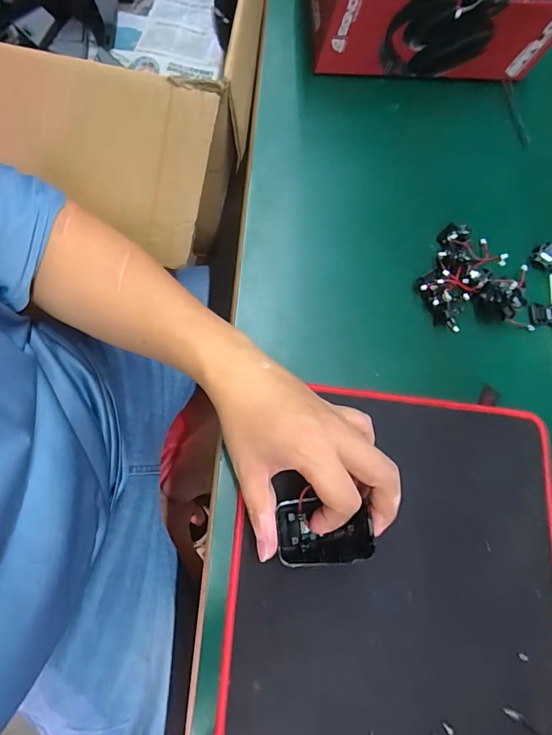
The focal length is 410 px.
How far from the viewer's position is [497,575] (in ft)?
1.237

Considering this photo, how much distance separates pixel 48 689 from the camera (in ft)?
1.355

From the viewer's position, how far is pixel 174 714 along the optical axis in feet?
1.514

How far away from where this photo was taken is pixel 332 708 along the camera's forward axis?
35.5cm

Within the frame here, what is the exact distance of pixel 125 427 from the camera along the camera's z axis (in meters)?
0.484

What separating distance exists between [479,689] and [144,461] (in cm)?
36.1

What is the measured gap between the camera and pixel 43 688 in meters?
0.412

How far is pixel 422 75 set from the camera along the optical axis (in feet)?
1.415

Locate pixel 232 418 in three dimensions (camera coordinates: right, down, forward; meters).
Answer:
(-0.036, 0.035, 0.313)

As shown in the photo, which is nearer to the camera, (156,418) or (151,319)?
(151,319)

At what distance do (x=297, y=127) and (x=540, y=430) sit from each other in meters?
0.372

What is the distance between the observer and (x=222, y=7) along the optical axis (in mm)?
460

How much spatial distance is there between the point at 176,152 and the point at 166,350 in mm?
197

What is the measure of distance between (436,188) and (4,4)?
0.551 meters

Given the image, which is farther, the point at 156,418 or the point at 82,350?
the point at 156,418

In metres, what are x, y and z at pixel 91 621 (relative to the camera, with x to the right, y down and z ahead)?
(-0.190, 0.248, 0.424)

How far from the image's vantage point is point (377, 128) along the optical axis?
16.86 inches

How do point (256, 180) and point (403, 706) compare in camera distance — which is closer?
point (403, 706)

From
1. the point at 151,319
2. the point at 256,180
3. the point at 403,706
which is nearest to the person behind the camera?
the point at 151,319

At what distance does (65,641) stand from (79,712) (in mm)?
61

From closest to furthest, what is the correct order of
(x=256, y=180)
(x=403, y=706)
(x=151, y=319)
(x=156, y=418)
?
(x=151, y=319)
(x=403, y=706)
(x=256, y=180)
(x=156, y=418)

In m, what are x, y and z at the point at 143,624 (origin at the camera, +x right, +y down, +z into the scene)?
(-0.145, 0.262, 0.452)

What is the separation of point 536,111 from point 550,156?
0.196 ft
